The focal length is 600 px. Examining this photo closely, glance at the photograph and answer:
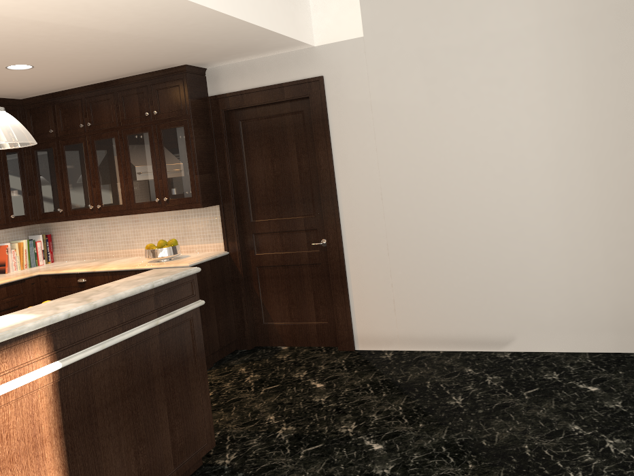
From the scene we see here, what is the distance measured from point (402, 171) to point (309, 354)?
174 centimetres

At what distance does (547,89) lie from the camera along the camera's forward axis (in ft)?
14.1

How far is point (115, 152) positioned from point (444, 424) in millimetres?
3754

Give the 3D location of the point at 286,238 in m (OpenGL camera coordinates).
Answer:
(-0.27, 0.00, -5.42)

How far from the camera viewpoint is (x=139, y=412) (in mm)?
2940

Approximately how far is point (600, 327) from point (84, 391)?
11.5 ft

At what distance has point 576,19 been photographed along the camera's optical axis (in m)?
4.14

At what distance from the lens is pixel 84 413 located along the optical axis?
2.63m

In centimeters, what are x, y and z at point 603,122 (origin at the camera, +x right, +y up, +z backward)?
(204, 81, -418)

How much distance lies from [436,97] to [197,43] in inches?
73.9

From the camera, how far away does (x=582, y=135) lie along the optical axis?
4.25 metres

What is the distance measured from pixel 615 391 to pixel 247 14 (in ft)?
10.9

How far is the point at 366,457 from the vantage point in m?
3.33

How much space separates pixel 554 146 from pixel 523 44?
78cm

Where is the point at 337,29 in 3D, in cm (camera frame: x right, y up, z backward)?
(17, 173, -484)

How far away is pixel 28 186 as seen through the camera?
235 inches

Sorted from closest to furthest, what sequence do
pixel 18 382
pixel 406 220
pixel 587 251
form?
1. pixel 18 382
2. pixel 587 251
3. pixel 406 220

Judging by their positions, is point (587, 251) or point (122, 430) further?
point (587, 251)

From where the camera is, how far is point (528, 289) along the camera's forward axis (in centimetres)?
457

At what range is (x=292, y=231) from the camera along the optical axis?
17.6 ft

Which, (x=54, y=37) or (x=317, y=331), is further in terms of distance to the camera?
(x=317, y=331)

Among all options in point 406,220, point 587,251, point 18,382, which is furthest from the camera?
point 406,220

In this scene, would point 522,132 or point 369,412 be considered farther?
point 522,132
